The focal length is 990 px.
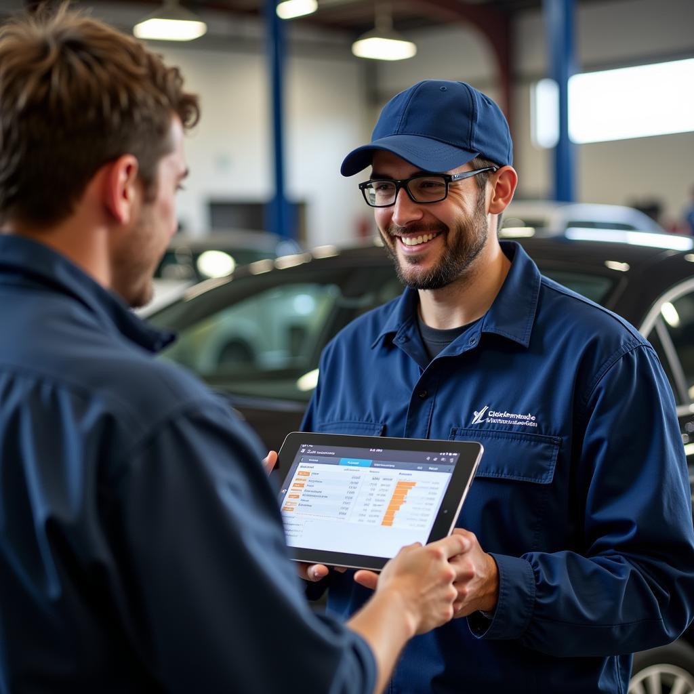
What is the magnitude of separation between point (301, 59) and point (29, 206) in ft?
66.8

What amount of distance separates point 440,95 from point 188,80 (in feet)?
57.7

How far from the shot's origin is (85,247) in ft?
3.69

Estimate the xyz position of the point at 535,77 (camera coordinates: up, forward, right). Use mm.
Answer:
(5219, 19156, 3643)

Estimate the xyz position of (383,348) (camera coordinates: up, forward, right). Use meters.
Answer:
(0.00, 2.08, 0.08)

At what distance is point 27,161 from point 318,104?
808 inches

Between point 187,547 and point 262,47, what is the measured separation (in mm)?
19720

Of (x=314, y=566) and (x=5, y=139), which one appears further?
(x=314, y=566)

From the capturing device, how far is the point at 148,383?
1017mm

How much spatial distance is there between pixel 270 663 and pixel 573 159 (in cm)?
1021

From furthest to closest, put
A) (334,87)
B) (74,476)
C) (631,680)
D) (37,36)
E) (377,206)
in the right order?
(334,87) → (631,680) → (377,206) → (37,36) → (74,476)

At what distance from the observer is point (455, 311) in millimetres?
2020

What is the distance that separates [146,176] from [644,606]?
112 cm

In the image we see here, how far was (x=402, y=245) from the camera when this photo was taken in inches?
80.0

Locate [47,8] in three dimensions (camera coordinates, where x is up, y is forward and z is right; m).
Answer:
(0.48, 1.41, -0.43)

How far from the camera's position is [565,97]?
33.6 feet

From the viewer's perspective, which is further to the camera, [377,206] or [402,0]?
[402,0]

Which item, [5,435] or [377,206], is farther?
[377,206]

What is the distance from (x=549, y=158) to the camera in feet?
64.1

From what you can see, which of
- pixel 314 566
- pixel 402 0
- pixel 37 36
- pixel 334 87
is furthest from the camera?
pixel 334 87

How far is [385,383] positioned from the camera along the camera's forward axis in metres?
2.02

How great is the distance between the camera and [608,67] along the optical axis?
1825cm

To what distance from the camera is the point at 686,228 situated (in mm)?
14805
